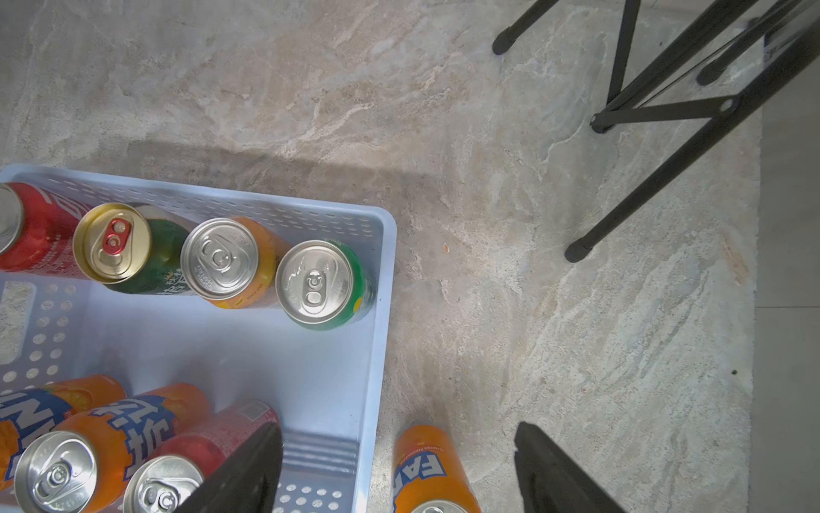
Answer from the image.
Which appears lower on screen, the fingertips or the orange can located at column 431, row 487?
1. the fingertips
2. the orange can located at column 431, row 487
2
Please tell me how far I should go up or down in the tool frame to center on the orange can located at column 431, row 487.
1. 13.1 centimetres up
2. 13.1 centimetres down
2
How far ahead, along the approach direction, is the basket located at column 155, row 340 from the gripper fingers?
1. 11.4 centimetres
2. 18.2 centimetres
2
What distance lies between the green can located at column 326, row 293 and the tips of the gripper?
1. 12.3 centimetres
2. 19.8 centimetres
1
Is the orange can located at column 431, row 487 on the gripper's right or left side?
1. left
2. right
2
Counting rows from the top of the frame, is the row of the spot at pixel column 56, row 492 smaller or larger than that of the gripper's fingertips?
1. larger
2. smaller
1
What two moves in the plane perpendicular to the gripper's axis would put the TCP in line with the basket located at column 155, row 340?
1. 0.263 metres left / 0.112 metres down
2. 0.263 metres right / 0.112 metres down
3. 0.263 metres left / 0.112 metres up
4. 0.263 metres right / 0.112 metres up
1
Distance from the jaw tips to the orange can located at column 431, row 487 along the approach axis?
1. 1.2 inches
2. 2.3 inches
2
